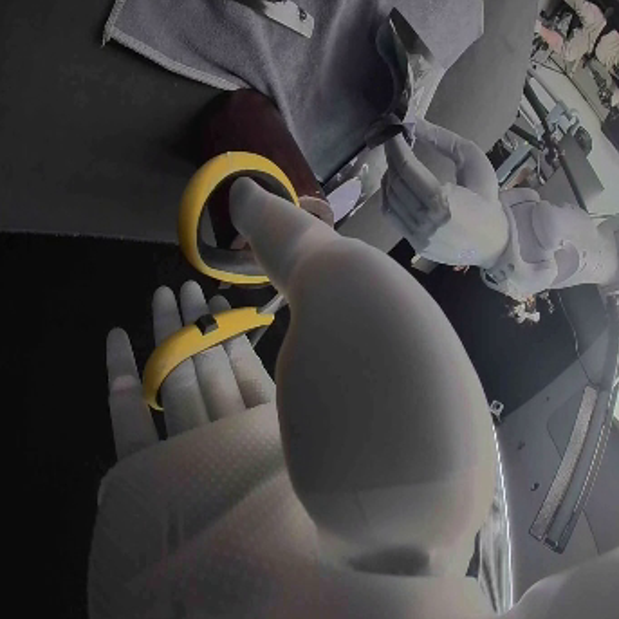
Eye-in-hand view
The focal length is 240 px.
[INFO] point (231, 56) distance from lens (centimetres): 13.1
[INFO] point (145, 91) or point (107, 177) in front: point (145, 91)
[INFO] Distance (point (107, 177), point (432, 55)) (centimetres): 36.1
[INFO] distance from camera to point (480, 340) (centimetres): 186.0
[INFO] depth to point (432, 55) (centimetres): 20.6
[INFO] viewer distance to point (100, 208) (centimetres): 15.8
